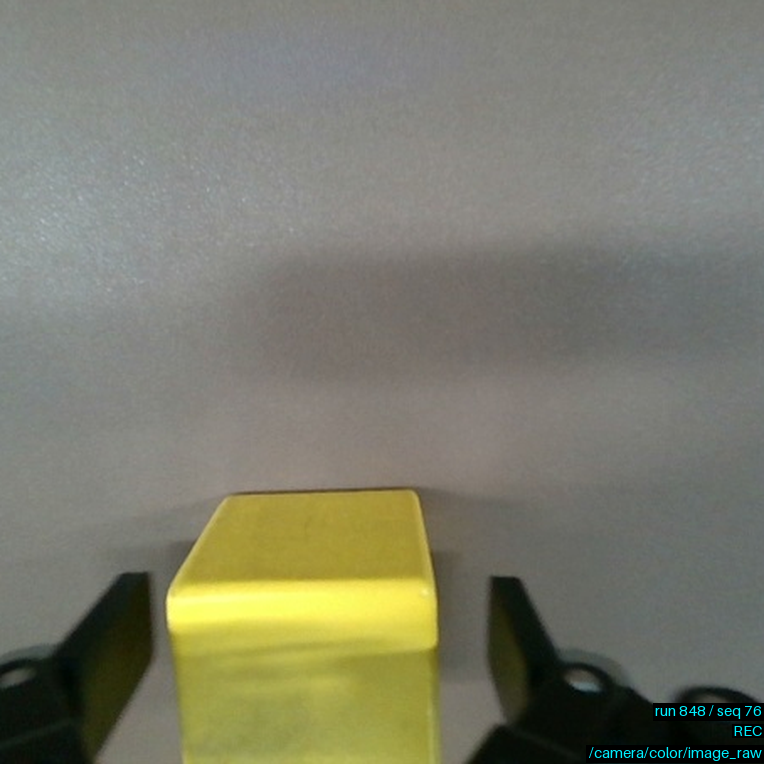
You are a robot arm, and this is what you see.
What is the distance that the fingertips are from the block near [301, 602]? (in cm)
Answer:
4.8
